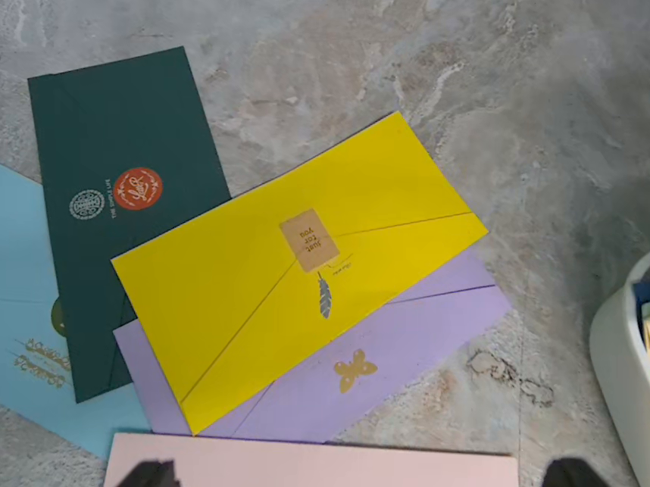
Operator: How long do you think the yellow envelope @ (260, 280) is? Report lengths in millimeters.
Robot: 218 millimeters
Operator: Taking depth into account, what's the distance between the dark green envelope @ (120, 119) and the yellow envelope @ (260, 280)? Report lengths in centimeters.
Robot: 15.2 centimeters
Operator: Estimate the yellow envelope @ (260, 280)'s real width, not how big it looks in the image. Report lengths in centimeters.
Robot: 10.8 centimeters
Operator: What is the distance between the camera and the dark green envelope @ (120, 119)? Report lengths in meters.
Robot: 0.360 meters
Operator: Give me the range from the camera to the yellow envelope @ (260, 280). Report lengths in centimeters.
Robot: 32.0 centimeters
